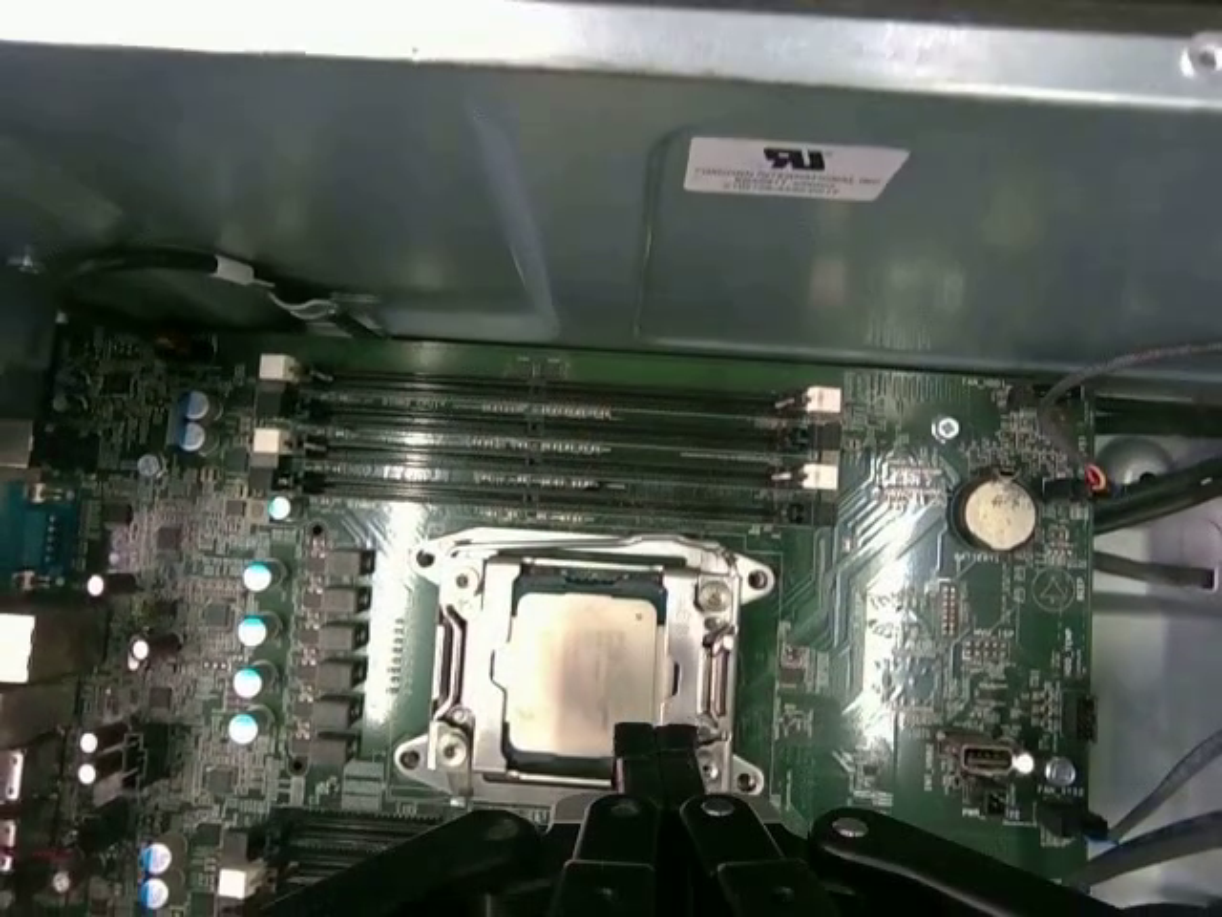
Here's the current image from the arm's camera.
**How much jaw opening does the coin battery require, in millimetres?**
24

**Tell me the distance from the viewpoint to the coin battery. Give it in millimetres.**
209

**Can you tell how far the grey metal cpu cover is from the camera, in millimetres?**
209

